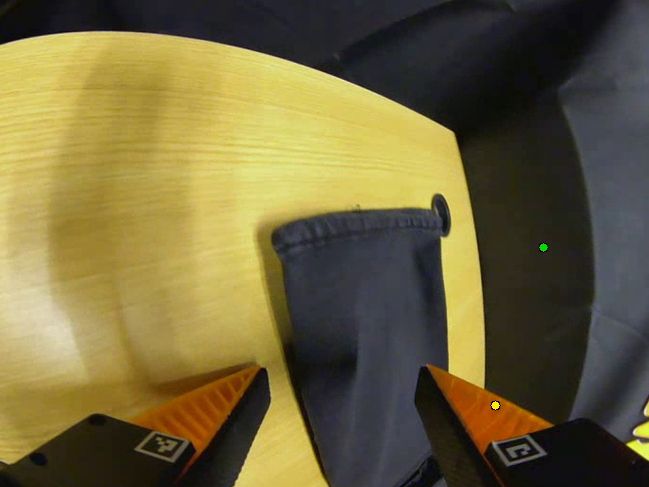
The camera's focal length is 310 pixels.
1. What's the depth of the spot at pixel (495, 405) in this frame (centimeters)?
~8.9 centimetres
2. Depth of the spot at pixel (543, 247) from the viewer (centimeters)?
~30.0 centimetres
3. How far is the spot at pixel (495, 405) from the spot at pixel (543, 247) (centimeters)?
~29.7 centimetres
